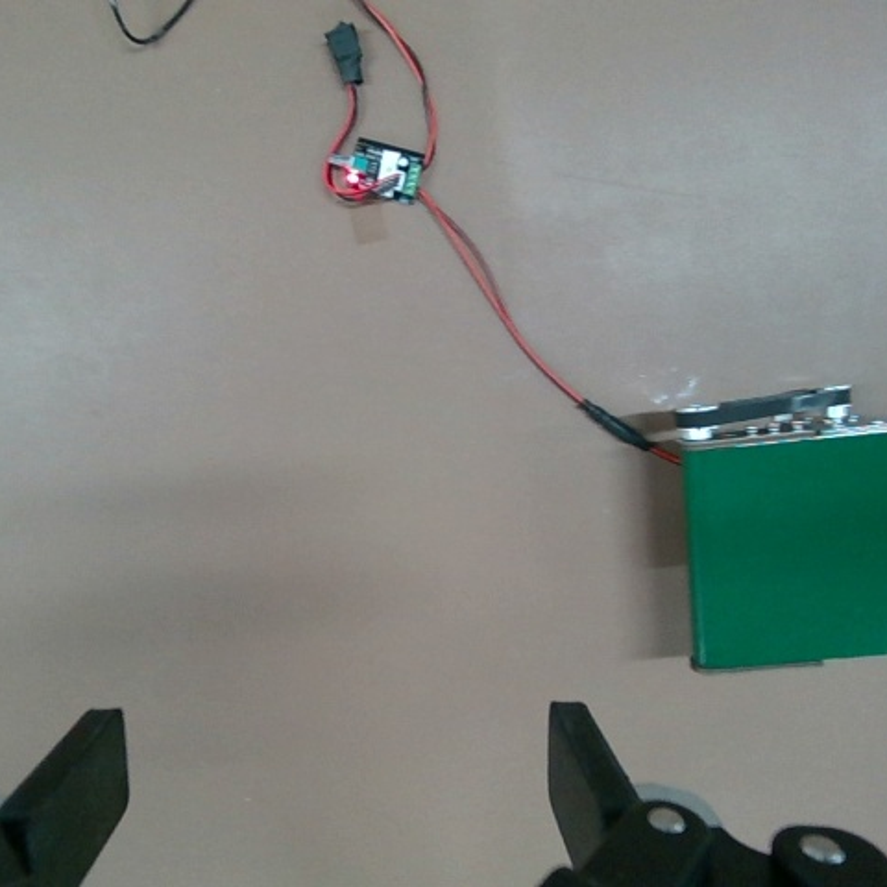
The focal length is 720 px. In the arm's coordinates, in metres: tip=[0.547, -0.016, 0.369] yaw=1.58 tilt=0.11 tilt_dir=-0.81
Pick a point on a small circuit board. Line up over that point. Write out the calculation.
Small circuit board: at (377, 161)
Spot straight below the gripper: (414, 451)
Offset right in the picture ≈ -0.022 m
Offset up in the picture ≈ 0.206 m
Picture right, in the arm's axes = (cos(yaw), sin(yaw)) = (cos(1.58), sin(1.58)) = (-0.009, 1.000)
Picture up, in the arm's axes = (-sin(yaw), cos(yaw)) = (-1.000, -0.009)
Move = offset right * picture right + offset up * picture up = -0.022 * (-0.009, 1.000) + 0.206 * (-1.000, -0.009) = (-0.206, -0.024) m
Goal = tip + move = (0.547, -0.016) + (-0.206, -0.024) = (0.341, -0.040) m
Distance to move = sqrt((-0.206)^2 + (-0.024)^2) = 0.207 m
Already lined up (within 0.02 m)? 0.207 >= 0.02, so no
